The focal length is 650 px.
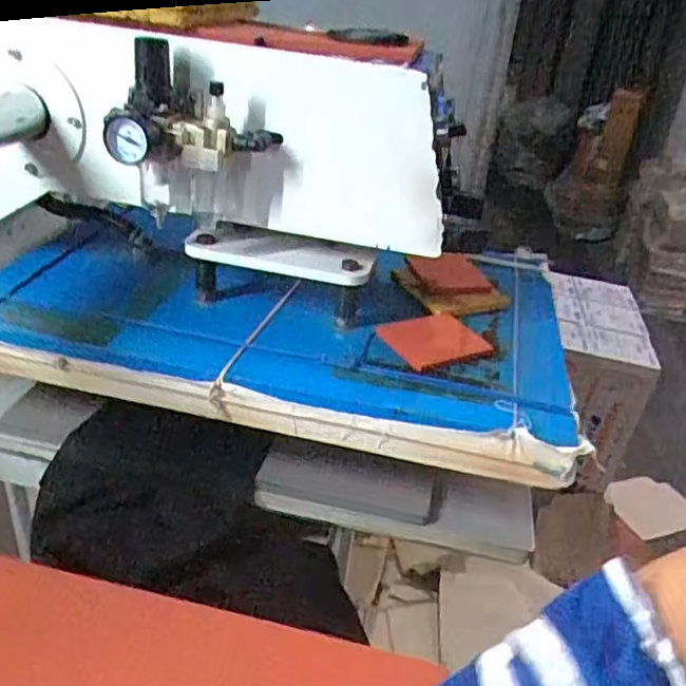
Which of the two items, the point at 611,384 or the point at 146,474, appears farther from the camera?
the point at 611,384

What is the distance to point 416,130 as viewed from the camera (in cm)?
56.1

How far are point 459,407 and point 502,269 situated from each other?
0.330 metres

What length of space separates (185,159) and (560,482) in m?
0.431

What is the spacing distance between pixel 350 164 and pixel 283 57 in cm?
14.8

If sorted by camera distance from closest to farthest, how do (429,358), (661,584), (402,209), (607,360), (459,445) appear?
1. (661,584)
2. (459,445)
3. (429,358)
4. (402,209)
5. (607,360)

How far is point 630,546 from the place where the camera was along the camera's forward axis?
1857 mm

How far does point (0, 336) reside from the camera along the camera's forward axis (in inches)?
23.96

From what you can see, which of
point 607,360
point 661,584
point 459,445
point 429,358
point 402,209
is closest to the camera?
point 661,584

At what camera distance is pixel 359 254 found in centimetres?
64.5

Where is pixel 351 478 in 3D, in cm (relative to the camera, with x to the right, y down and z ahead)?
(0.9, 13.5, 64.7)

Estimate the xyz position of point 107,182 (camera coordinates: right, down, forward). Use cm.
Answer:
(-23.0, -15.7, 63.5)

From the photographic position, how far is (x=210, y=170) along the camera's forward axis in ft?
1.865

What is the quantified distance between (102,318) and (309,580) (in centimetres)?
33.0

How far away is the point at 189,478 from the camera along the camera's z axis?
0.639 meters

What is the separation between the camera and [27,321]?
624mm

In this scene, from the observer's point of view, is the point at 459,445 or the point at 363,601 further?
the point at 363,601

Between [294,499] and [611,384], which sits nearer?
[294,499]

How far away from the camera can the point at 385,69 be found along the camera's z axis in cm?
52.1

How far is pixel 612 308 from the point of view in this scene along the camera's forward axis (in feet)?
5.725

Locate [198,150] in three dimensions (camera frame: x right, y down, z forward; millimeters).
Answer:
(-124, -165, 560)

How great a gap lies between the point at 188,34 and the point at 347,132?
164mm

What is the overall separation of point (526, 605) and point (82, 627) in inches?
51.44
